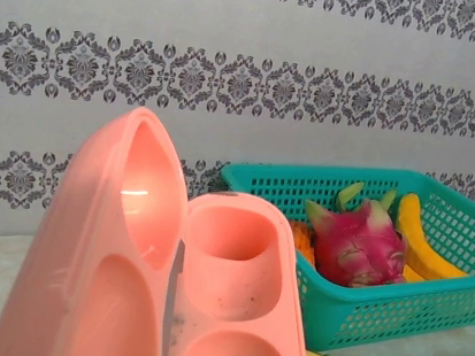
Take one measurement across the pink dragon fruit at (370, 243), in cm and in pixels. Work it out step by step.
Actual span ≈ 9.8 cm
Edges: (316, 243), (405, 243)
Apparent span = 405 − 316 = 89 px
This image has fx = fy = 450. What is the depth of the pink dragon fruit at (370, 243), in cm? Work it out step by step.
Distance from the camera = focal length × actual span ÷ apparent span = 450 × 9.8 ÷ 89 = 49.6 cm
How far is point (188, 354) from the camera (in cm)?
6.8
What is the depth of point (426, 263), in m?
0.54
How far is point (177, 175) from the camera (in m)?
0.09
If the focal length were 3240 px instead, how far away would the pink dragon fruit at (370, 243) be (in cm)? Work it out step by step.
Distance from the camera = focal length × actual span ÷ apparent span = 3240 × 9.8 ÷ 89 = 356.8 cm
